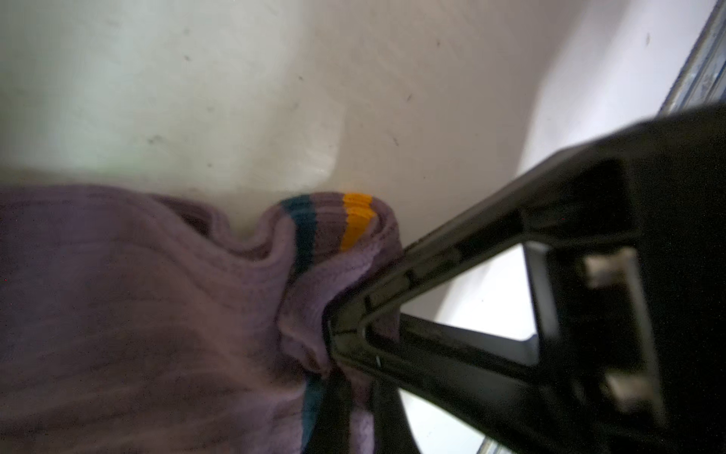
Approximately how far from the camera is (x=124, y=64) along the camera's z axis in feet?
0.172

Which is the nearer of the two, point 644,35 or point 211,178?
point 211,178

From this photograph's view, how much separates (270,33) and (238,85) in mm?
14

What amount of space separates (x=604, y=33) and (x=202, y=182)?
174mm

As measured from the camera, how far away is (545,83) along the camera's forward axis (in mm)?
107

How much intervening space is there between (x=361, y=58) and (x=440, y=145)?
0.039m

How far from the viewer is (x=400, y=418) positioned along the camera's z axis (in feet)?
0.211

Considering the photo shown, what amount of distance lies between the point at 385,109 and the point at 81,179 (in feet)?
0.253

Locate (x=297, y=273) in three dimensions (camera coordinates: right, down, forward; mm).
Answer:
(-20, 14, 78)

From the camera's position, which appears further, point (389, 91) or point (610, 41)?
point (610, 41)

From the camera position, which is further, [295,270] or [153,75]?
[295,270]

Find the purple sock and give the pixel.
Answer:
(157,314)

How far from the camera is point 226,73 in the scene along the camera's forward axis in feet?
0.197

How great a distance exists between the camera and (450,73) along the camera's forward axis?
0.283 ft

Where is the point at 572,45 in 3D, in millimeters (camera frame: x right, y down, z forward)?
(90, -72, 108)

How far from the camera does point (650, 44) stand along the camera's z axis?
5.20 inches

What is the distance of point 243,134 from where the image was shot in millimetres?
66

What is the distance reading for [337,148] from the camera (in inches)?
3.05
